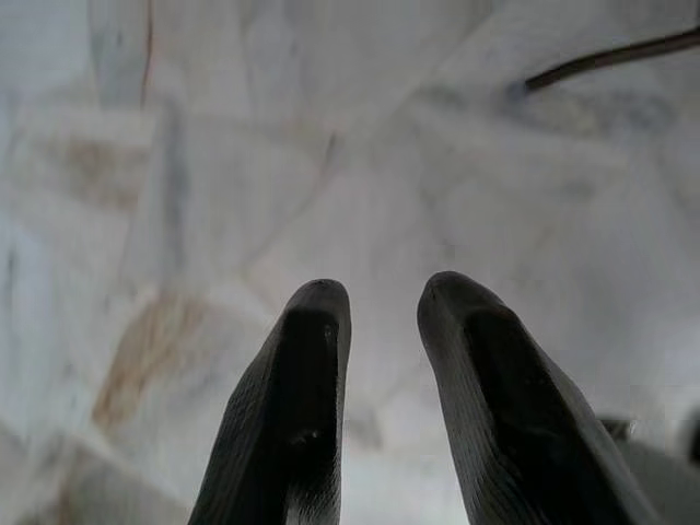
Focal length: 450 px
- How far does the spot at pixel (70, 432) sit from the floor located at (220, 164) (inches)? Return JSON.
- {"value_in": 22.4}
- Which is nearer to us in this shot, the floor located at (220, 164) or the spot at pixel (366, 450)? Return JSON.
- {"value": "spot at pixel (366, 450)"}
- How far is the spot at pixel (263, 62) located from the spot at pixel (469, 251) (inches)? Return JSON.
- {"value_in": 20.6}
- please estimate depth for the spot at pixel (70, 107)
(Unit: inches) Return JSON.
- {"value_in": 35.8}
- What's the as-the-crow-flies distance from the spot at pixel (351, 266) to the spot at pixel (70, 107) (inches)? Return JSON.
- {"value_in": 27.1}
